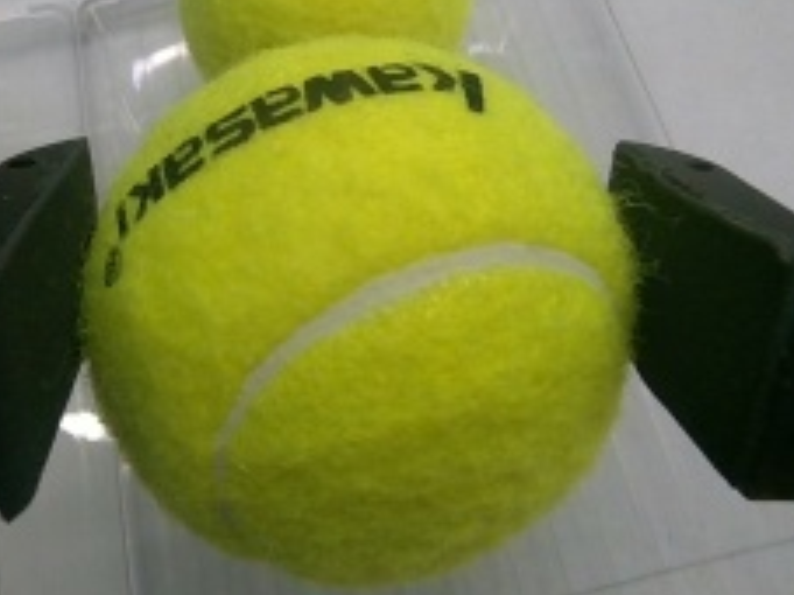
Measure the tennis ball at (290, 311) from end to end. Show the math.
Real size ≈ 6.7 cm
Endpoints: (85, 311), (631, 311)
Size in pixels = 631 - 85 = 546 px
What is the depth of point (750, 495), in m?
0.085
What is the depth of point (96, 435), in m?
0.176
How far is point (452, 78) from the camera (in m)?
0.091
